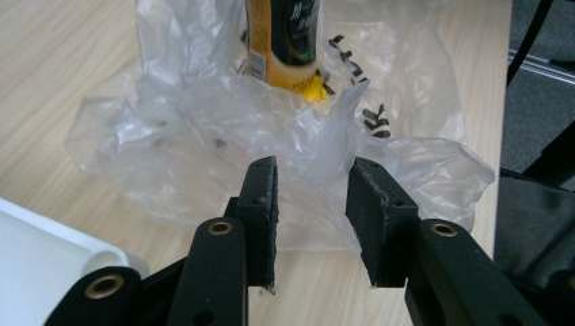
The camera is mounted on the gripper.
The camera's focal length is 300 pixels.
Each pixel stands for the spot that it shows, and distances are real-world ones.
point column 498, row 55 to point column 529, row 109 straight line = 100.7 cm
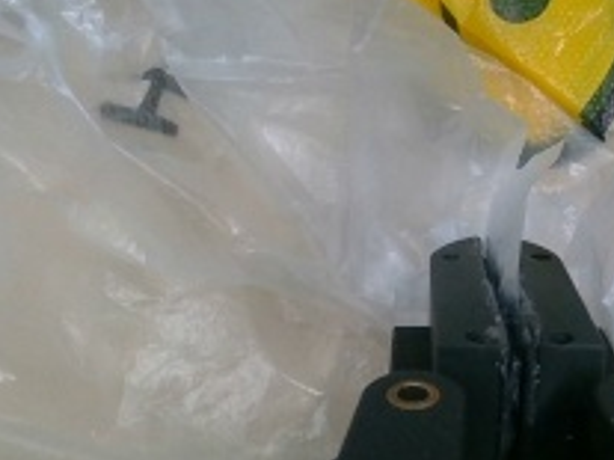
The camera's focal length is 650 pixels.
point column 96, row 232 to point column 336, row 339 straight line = 4.4 cm
